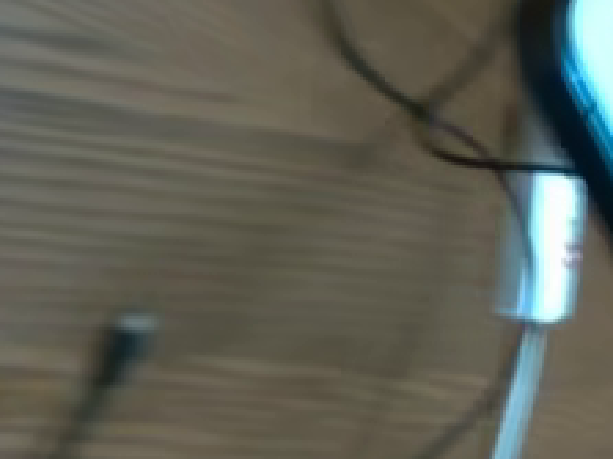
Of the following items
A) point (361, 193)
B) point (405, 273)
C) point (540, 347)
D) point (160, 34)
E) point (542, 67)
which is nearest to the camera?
point (542, 67)

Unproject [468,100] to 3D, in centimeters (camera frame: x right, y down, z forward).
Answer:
(10.1, -8.1, 55.1)

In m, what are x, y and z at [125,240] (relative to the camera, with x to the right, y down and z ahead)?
(-0.071, 0.004, 0.392)

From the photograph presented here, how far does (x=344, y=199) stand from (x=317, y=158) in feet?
0.10

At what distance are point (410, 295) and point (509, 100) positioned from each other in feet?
0.51

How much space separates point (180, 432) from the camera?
1.385 feet

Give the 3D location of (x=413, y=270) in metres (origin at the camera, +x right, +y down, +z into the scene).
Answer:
(0.064, 0.024, 0.528)

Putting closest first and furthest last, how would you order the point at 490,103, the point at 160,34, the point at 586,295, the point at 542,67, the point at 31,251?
the point at 542,67 → the point at 31,251 → the point at 160,34 → the point at 490,103 → the point at 586,295

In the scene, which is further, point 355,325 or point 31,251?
point 355,325

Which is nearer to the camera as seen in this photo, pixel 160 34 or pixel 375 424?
pixel 160 34

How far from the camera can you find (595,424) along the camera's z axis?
721 mm

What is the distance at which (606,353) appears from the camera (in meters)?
0.72

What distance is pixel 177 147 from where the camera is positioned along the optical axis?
40.6 centimetres

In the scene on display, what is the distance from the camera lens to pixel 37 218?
1.199ft

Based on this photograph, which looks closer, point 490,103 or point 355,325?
point 355,325

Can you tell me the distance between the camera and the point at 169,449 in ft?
1.37

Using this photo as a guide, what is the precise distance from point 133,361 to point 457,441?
257 millimetres

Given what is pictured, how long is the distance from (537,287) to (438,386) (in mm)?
99

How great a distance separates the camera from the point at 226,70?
0.42 m

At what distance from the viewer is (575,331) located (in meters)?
0.68

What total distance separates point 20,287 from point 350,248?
179 mm

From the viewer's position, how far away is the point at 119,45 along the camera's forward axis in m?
0.38

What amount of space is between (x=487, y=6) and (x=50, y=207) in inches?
12.19
